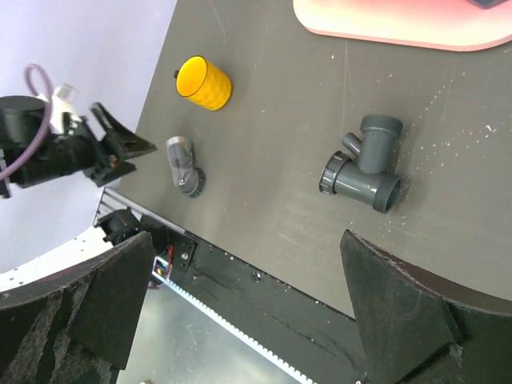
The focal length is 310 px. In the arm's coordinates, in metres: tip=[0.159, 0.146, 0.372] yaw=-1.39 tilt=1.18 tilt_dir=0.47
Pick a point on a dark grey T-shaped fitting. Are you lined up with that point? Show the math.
Dark grey T-shaped fitting: pixel (365, 182)
Spot straight below the gripper: (392, 255)
Offset right in the picture ≈ -0.017 m
Offset up in the picture ≈ 0.100 m
Picture right, in the arm's axes = (cos(yaw), sin(yaw)) = (cos(-1.39), sin(-1.39)) = (0.180, -0.984)
Picture up, in the arm's axes = (-sin(yaw), cos(yaw)) = (0.984, 0.180)
Move = offset right × picture right + offset up × picture up = -0.017 × (0.180, -0.984) + 0.100 × (0.984, 0.180) = (0.095, 0.035) m
Goal = tip + move = (0.159, 0.146) + (0.095, 0.035) = (0.254, 0.181) m
Distance to move = √(0.095² + 0.035²) = 0.101 m
Lined up (within 0.02 m)? 0.101 ≥ 0.02, so no
